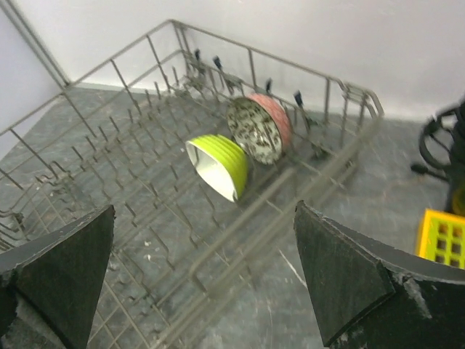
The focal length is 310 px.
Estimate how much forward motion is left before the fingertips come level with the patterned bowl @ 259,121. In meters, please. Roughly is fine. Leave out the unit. 0.33
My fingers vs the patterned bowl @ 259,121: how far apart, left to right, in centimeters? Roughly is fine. 9 to the right
